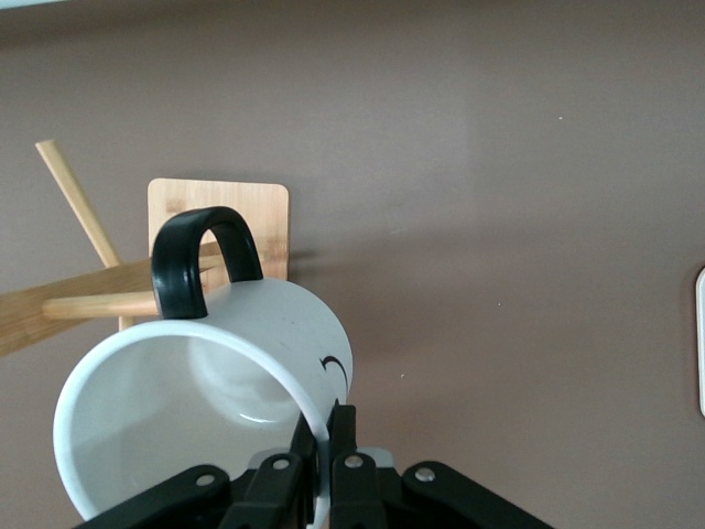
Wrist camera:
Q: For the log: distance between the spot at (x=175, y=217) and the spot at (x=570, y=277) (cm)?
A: Approximately 48.2 centimetres.
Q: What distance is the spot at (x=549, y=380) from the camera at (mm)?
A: Approximately 529 millimetres.
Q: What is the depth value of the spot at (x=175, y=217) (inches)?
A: Approximately 5.9 inches.
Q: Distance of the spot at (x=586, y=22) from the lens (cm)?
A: Approximately 46.6 centimetres.
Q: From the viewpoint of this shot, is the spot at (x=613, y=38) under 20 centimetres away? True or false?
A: False.
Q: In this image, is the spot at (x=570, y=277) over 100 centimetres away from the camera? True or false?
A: False.
